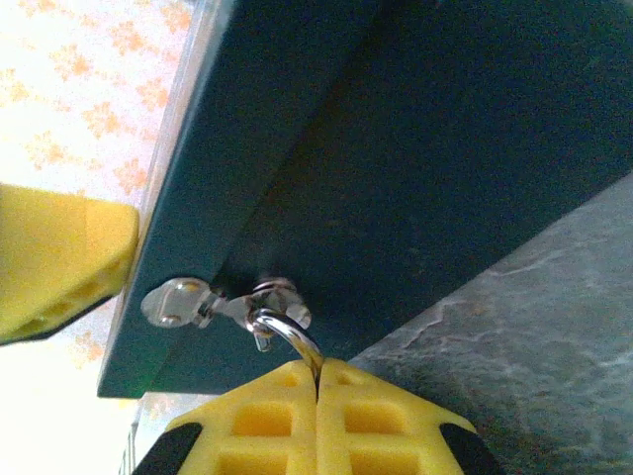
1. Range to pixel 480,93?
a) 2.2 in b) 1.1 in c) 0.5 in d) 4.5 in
a
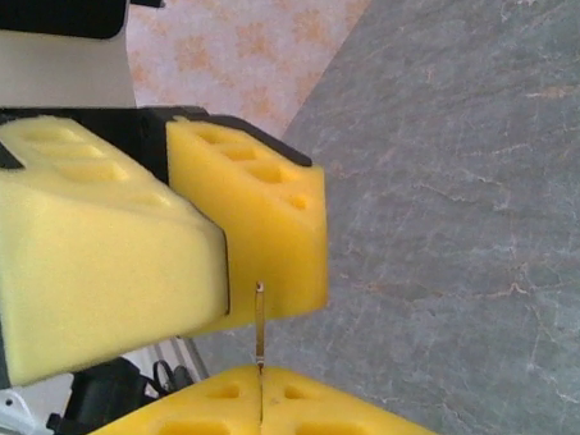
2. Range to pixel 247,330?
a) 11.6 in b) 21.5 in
b
